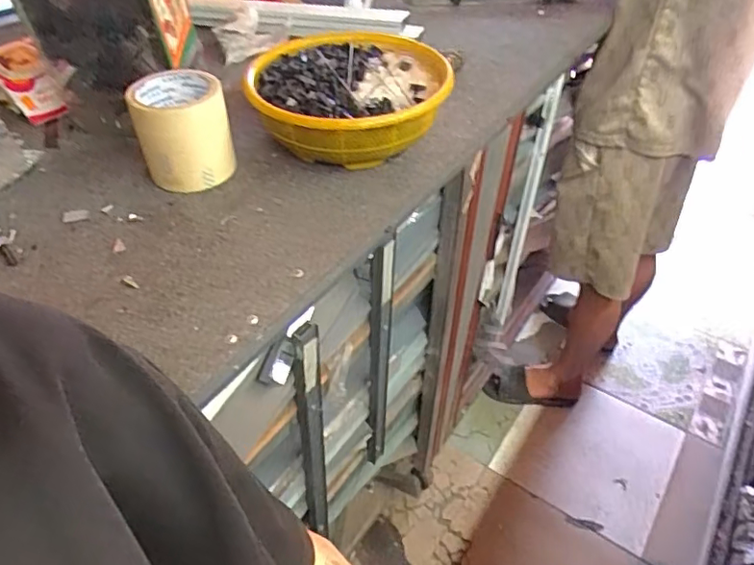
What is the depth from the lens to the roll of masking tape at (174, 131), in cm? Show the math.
Edge pixels: (168, 70), (200, 192)
Actual size parallel to the image plane ≈ 13.5 cm
Apparent size = sqrt((200 - 168)^2 + (192 - 70)^2) = 126 px
Focal length ≈ 560 px
Depth = focal length * actual size / apparent size = 560 * 13.5 / 126 = 60.0 cm
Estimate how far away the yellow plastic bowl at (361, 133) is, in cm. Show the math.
Edge pixels: (242, 84), (455, 84)
Actual size parallel to the image plane ≈ 25.0 cm
Apparent size = 455 - 242 = 213 px
Depth = focal length * actual size / apparent size = 560 * 25.0 / 213 = 65.7 cm
